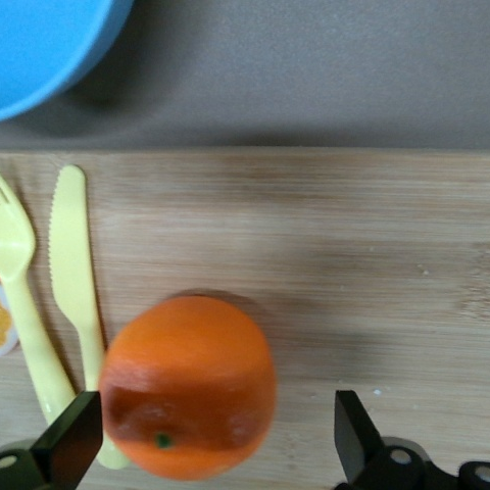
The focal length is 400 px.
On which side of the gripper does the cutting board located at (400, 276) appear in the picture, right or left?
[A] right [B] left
[A] right
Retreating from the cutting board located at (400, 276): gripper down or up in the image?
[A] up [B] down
[B] down
